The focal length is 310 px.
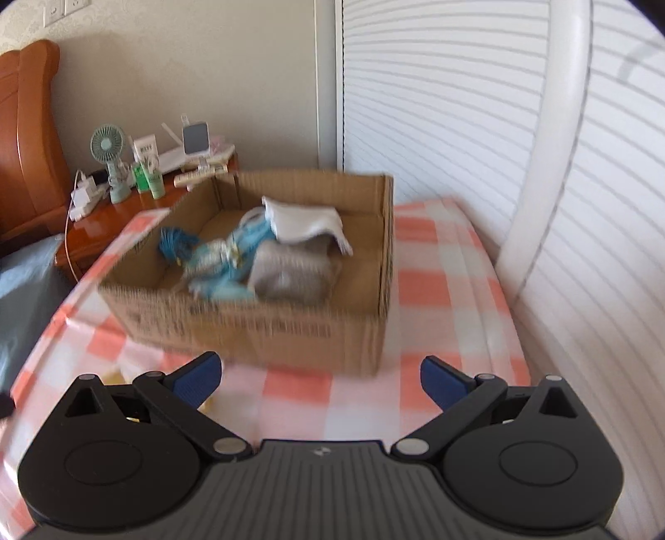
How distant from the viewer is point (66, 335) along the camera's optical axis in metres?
0.28

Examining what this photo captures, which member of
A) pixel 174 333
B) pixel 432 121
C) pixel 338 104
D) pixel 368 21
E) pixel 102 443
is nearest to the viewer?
pixel 102 443

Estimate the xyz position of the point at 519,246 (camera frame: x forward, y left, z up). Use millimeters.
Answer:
(306, -230, 44)

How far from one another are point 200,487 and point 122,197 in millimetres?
860

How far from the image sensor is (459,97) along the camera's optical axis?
0.37 meters

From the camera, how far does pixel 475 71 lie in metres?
0.32

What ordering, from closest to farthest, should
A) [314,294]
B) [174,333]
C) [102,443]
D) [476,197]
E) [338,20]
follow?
[102,443]
[174,333]
[314,294]
[476,197]
[338,20]

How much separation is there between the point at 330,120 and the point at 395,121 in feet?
1.29

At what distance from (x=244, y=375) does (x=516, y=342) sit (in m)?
0.26

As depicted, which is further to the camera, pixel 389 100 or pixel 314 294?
pixel 389 100

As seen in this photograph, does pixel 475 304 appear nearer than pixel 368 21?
Yes

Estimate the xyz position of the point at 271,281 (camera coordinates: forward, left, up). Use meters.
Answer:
(0.281, 0.046, 0.003)

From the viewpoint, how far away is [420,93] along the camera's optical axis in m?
0.47

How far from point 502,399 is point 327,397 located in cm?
18.0

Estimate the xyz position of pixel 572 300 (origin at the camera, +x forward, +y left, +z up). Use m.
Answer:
(0.241, -0.258, -0.016)

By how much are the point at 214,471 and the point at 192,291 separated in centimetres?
28.0

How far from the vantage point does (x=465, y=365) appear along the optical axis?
0.805 ft

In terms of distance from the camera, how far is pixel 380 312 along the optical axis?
7.76 inches

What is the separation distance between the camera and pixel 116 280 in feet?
0.84

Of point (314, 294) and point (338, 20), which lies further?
point (338, 20)

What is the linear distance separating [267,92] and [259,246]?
0.75 metres

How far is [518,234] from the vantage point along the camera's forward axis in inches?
11.91

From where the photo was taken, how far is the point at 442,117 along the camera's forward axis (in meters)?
0.43
